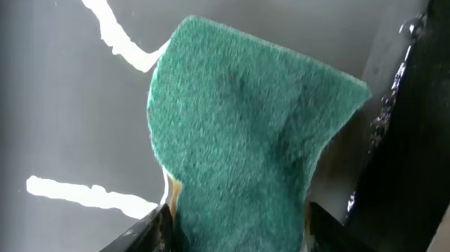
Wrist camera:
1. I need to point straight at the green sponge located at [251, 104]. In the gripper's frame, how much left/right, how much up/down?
Right 0.5 cm and up 4.4 cm
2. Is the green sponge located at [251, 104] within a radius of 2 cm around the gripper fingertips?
No
